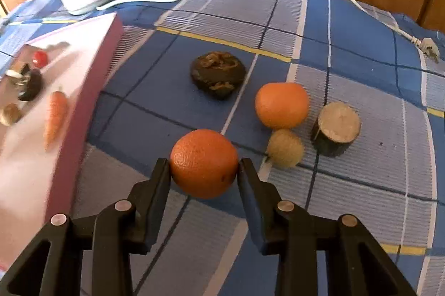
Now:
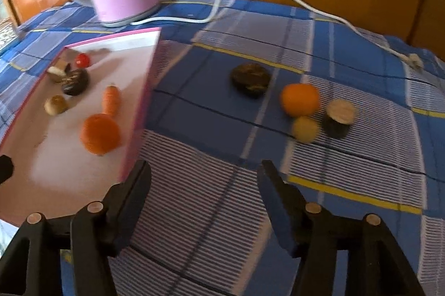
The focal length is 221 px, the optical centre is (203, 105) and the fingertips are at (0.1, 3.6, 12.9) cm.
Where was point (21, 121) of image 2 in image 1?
out of view
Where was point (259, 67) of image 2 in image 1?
[229, 56]
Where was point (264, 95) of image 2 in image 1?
[235, 95]
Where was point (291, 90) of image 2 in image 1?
[270, 92]
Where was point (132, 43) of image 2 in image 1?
[88, 33]
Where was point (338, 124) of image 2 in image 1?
[332, 141]
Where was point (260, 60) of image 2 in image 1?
[235, 45]
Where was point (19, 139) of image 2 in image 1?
out of view
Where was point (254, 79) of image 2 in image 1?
[220, 75]
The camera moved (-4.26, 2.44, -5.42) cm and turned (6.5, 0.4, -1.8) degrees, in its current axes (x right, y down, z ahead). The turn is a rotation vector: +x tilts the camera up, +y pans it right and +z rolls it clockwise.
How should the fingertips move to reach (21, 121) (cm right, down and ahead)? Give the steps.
In image 1: out of view, so can't triangulate
Depth by eye ≈ 21.7 cm
Right of the camera ≈ -24.1 cm
Down from the camera ≈ 2.1 cm
Offset = (right, down, depth) - fingertips = (-24.1, 2.1, 21.7) - (0.1, 3.6, 12.9) = (-24.2, -1.5, 8.8) cm
Between the fingers? no
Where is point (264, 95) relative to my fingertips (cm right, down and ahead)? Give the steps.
In image 1: (235, 95)
Lens distortion: small
Corrected for the turn = (235, 95) rotated by (-6.5, -0.4, 1.8) degrees = (233, 121)
Disparity in x = 233 - 264 = -31 px
Pixels from centre = 233 - 203 = 30 px
Depth = (focal length · move right - pixels from centre · move ahead) / disparity = (221 · (-4.26) - 30 · (-5.42)) / (-31) = (-941.46 - (-162.6)) / (-31) = -778.86 / (-31) = 25.1 cm
Right of the camera ≈ 7.1 cm
Down from the camera ≈ -1.2 cm
Offset = (right, down, depth) - fingertips = (7.1, -1.2, 25.1) - (0.1, 3.6, 12.9) = (7.0, -4.8, 12.2) cm
Between the fingers? no
